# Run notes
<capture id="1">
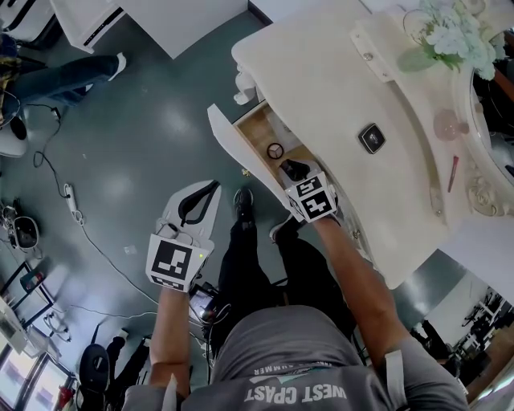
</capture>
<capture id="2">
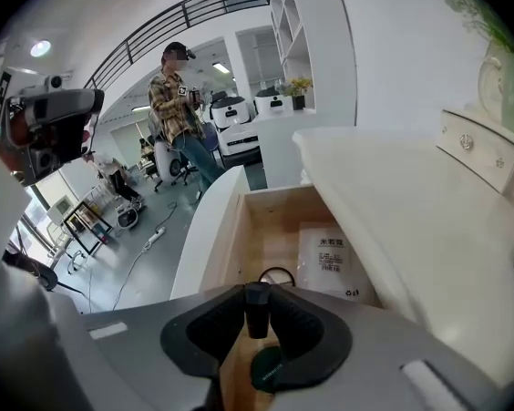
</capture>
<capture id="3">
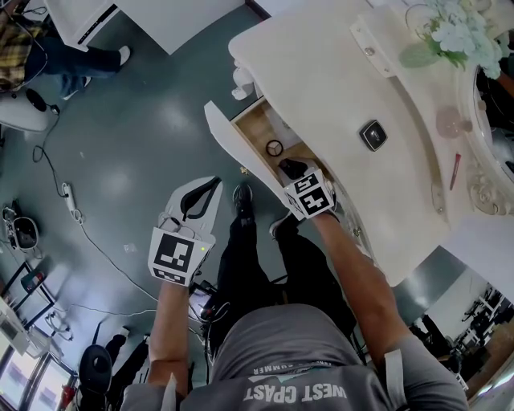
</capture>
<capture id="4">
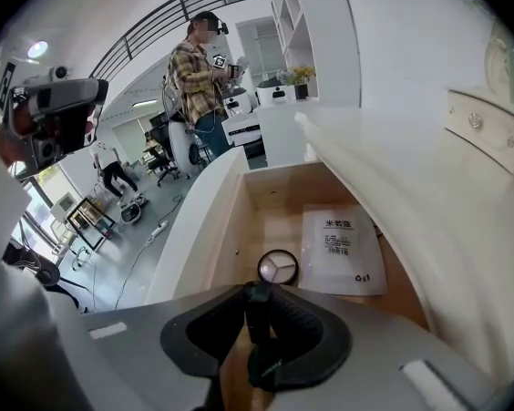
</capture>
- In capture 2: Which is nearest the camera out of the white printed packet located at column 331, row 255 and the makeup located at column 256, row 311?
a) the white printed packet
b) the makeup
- b
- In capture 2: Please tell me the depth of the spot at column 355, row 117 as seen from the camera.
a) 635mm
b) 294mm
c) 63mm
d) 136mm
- a
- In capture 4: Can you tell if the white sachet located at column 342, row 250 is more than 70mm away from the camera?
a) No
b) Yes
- b
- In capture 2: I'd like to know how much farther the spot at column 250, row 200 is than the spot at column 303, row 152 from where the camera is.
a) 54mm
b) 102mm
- a
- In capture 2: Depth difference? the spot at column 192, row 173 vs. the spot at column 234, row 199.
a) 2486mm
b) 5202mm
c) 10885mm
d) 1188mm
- a
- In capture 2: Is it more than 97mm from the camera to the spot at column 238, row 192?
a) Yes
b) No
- a
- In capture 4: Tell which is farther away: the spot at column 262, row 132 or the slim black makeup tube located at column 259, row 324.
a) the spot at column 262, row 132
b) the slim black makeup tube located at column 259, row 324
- a
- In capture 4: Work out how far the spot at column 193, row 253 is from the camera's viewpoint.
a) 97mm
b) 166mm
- a
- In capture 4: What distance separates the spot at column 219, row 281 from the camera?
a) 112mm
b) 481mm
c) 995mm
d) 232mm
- a
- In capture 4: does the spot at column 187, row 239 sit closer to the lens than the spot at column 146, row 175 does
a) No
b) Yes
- b
